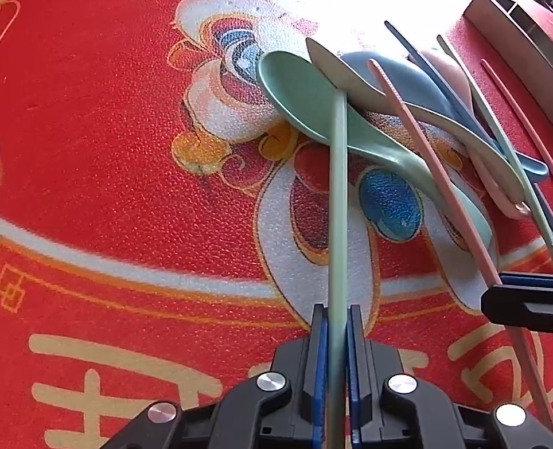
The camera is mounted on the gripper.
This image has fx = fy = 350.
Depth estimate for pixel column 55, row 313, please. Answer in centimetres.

approximately 11 cm

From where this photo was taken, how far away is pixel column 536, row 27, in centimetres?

approximately 28 cm

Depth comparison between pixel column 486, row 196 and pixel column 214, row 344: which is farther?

pixel column 486, row 196

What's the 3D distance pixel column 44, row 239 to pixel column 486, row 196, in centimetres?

approximately 22 cm

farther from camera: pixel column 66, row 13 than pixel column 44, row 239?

yes

